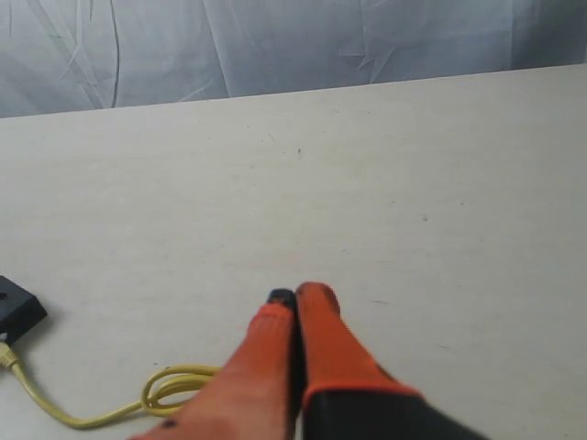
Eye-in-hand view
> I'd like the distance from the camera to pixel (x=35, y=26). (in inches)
30.6 in
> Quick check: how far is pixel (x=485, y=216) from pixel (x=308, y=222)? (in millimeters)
154 mm
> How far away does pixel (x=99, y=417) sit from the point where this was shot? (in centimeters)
28.5 cm
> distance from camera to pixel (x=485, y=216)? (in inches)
15.5 in
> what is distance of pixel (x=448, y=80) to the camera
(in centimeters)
62.8 cm
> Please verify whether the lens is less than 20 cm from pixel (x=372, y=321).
no
